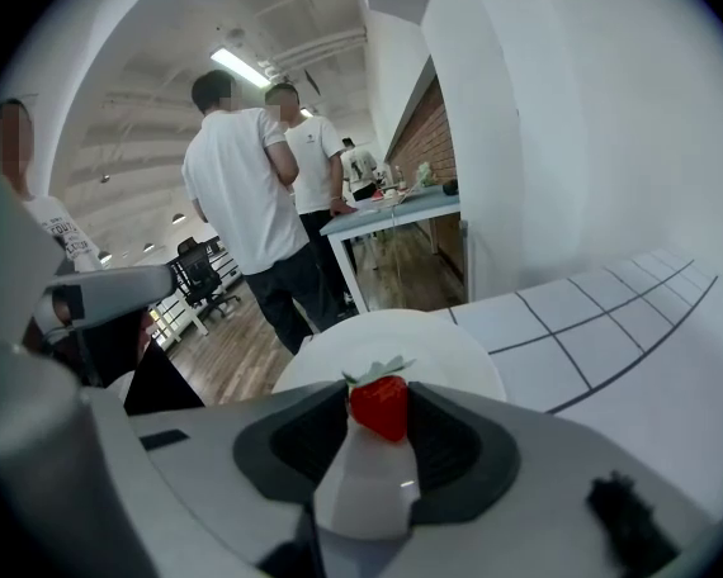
1. Which is at less depth: the spot at pixel (443, 244) or the white plate seen at (459, 355)?
the white plate seen at (459, 355)
2. Give me the depth of the red strawberry seen at (381, 406).
93 mm
3. Does the spot at pixel (508, 302) lie beyond 300 mm of the camera? Reply YES or NO.
NO
4. If you measured straight from the white plate seen at (459, 355) to the red strawberry seen at (381, 406) with a ruler, what would you get?
55 mm
5. Let me know the depth of the spot at pixel (275, 356).
1369 mm
